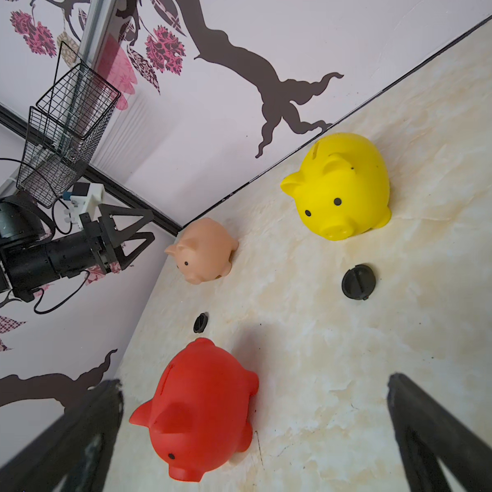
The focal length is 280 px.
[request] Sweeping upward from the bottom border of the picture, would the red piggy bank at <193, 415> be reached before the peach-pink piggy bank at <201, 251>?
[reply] yes
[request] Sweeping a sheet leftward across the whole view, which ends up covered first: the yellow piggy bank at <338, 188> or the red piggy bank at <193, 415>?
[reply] the yellow piggy bank
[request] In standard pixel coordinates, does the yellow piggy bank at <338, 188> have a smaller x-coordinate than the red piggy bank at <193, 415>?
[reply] no
